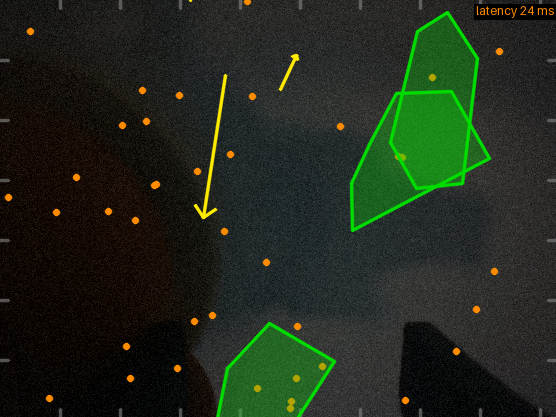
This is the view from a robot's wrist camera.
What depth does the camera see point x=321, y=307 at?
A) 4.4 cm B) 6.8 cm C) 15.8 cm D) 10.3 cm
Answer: C)
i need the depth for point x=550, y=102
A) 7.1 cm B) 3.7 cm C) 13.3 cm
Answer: C)
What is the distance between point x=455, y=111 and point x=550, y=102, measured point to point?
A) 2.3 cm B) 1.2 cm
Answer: A)
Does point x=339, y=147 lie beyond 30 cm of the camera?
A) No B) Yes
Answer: A)
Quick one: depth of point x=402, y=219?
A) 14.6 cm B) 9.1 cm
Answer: A)
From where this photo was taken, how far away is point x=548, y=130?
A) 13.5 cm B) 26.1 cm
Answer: A)
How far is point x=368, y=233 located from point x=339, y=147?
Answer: 2.6 cm
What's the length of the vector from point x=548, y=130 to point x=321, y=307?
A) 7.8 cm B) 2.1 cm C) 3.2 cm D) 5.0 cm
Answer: A)
